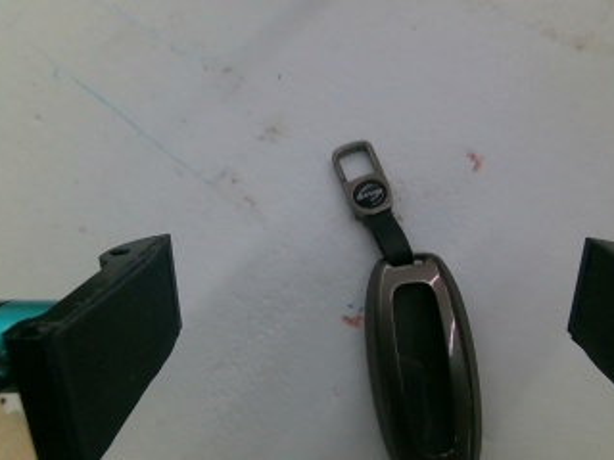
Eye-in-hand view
(1) Estimate depth: point [329, 207].
Solution: ~20.5 cm
(2) Estimate depth: the mat at [259, 87].
Solution: ~24.1 cm
(3) Estimate depth: point [227, 420].
Solution: ~17.7 cm
(4) Estimate depth: point [277, 181].
Solution: ~21.6 cm
(5) Estimate depth: point [152, 177].
Solution: ~23.1 cm
(6) Estimate depth: point [144, 436].
Solution: ~18.1 cm
(7) depth from camera for point [254, 253]
Solution: ~20.3 cm
